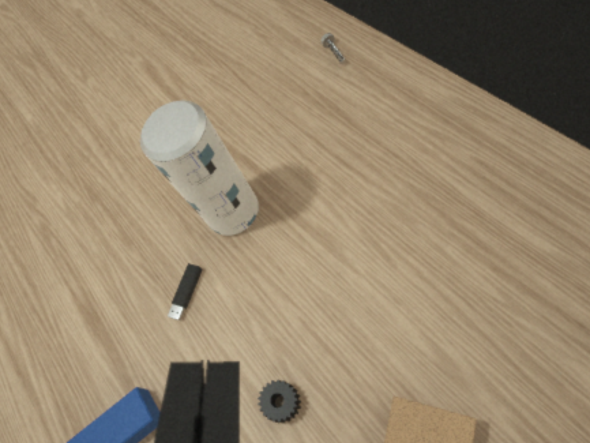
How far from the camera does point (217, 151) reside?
351mm

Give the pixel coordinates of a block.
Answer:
[113,432]

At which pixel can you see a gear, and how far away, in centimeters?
(273,394), 35.0 centimeters

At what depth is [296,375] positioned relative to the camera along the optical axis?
36.7 cm

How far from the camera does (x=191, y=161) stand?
13.11 inches

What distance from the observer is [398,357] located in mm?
357

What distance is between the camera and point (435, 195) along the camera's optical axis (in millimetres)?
410

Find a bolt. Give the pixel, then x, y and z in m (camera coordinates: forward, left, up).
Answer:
(329, 42), at (0.505, -0.033, 0.184)

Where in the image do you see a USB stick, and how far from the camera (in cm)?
(184, 291), 41.3 cm

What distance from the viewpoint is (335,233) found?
415mm

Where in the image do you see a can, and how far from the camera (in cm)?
[199, 166], 34.1 cm

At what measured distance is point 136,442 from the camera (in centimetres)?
36.6
